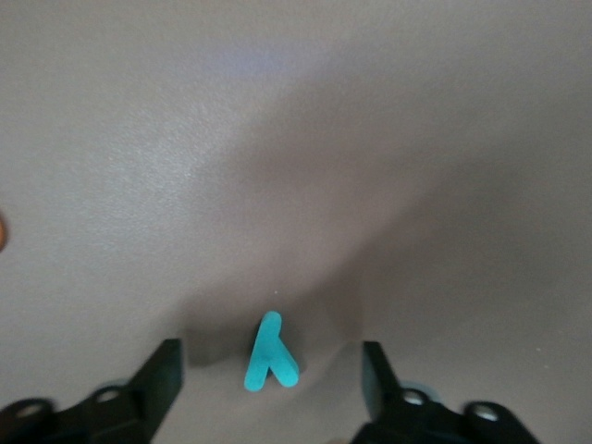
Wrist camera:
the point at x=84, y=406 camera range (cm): 10.5
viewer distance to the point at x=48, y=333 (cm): 15.9
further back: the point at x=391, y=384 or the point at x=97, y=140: point at x=97, y=140
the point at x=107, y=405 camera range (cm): 10.4
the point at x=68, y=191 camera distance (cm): 14.8
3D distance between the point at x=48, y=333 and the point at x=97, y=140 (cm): 9.0
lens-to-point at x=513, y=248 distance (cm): 15.3
